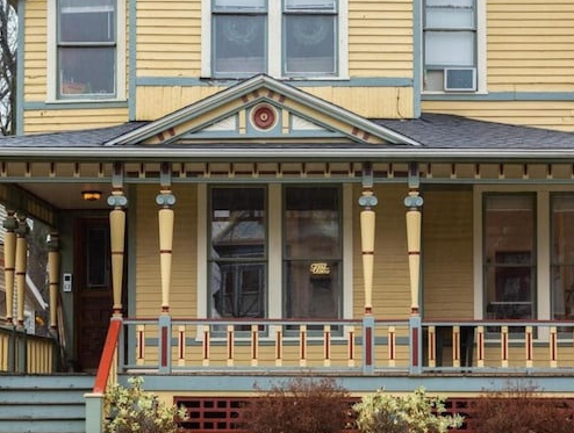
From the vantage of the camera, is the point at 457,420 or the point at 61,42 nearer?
the point at 457,420

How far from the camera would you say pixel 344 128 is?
16.4 metres

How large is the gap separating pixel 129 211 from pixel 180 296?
146 centimetres

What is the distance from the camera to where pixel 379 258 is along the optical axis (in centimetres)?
1724

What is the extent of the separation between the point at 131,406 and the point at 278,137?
166 inches

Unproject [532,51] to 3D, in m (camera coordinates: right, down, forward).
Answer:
(3.67, -2.47, 18.23)

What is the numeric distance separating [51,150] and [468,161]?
5365mm

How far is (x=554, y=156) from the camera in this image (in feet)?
51.3

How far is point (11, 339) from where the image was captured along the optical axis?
57.5 feet

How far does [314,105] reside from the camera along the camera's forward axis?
53.6 feet

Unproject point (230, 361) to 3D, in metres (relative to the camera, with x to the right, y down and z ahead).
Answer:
(-0.73, 1.88, 15.77)

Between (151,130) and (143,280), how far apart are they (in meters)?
2.42

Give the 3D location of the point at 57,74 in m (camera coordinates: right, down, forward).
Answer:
(-3.44, -2.13, 18.30)

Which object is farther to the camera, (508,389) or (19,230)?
(19,230)

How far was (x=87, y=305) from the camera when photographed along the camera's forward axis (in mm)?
19240

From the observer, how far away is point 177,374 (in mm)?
15484

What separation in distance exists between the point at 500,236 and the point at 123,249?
5.38 metres

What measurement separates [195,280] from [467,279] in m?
3.88

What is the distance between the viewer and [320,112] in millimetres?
16396

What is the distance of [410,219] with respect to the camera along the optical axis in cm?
1567

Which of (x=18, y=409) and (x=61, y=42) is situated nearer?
(x=18, y=409)
